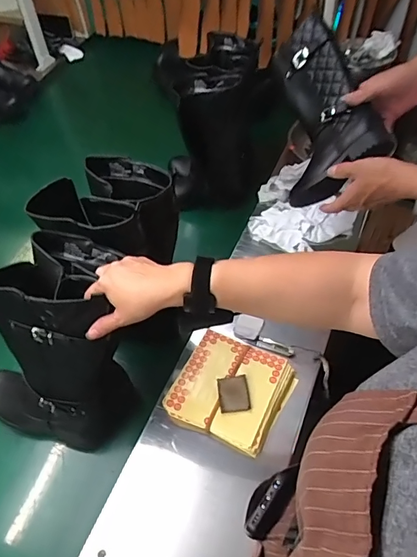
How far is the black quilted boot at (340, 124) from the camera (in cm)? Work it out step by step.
Endpoints: (308, 16), (390, 156)
True size ~ 30.9 cm
Size in the image = sqrt((390 - 308)**2 + (156 - 16)**2) = 162 px
Focal length ~ 430 px
Depth = focal length * true size / size in the image = 430 * 30.9 / 162 = 82.0 cm
